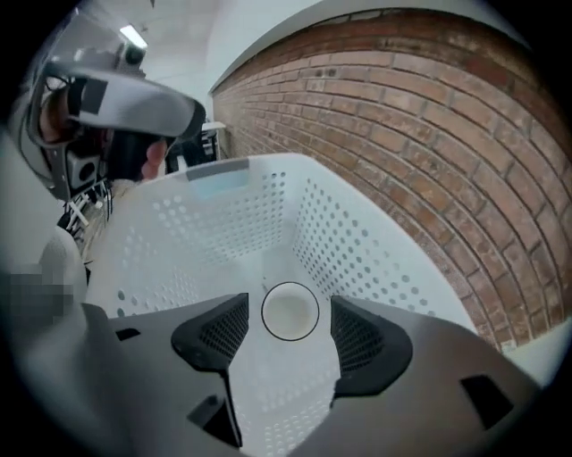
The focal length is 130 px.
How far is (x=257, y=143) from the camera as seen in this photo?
3.232ft

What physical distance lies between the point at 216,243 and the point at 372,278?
0.243 metres

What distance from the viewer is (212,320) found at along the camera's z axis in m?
0.052

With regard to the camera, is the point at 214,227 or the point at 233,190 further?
the point at 214,227

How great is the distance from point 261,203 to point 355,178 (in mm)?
374

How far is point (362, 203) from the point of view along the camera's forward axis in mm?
127

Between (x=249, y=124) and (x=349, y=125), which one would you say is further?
(x=249, y=124)

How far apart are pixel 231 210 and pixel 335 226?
0.503ft

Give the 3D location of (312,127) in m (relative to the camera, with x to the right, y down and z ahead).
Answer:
(0.108, -0.441, 0.492)

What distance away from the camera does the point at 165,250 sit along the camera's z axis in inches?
6.06

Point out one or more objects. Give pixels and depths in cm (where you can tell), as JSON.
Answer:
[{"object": "single cup", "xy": [290, 311]}, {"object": "basket", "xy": [206, 223], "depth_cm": 18.9}]

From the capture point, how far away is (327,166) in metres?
0.508

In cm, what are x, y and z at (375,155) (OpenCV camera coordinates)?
(26.7, -22.3, 33.3)

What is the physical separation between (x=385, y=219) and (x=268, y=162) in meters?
0.161

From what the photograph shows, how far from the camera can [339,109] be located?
360 millimetres

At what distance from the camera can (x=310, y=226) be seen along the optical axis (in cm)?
21.9

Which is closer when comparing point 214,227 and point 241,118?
point 214,227

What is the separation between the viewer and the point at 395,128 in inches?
9.88
